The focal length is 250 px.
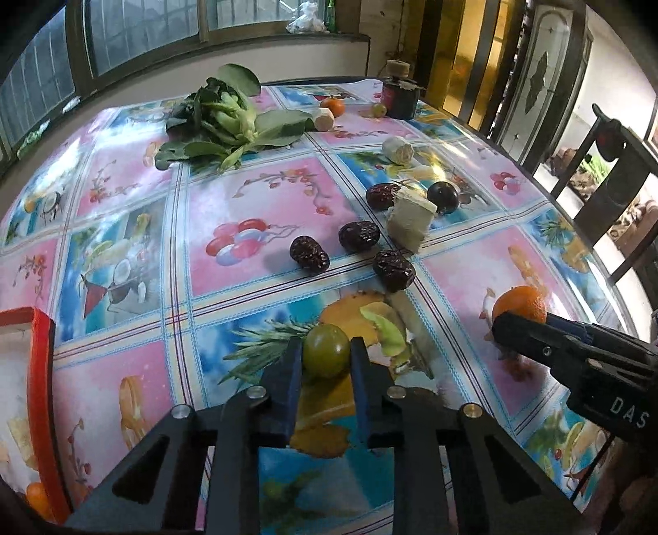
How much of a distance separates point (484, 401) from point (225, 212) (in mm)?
204

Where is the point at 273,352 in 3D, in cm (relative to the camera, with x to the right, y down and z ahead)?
(-2.6, 3.6, 11.8)

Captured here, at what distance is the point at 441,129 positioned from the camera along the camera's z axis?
0.280 meters

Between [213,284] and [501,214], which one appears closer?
[213,284]

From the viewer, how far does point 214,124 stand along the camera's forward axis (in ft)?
0.734

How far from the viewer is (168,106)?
263 millimetres

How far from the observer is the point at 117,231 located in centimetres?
15.9

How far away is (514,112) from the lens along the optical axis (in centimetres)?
120.7

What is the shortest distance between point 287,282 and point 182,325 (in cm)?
6.5

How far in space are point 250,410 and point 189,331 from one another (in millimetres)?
73

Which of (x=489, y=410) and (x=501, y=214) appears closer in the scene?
(x=489, y=410)

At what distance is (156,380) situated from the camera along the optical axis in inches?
4.07

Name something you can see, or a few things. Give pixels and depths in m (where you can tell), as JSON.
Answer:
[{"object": "red tray", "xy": [40, 369]}, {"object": "grape", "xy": [327, 355], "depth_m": 0.105}]

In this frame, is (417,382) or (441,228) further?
(441,228)

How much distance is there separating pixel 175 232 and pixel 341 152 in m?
0.164

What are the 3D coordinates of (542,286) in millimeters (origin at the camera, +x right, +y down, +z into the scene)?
(170, 7, 146)

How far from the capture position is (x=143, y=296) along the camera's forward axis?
0.129 m

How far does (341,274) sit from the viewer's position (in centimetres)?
14.5
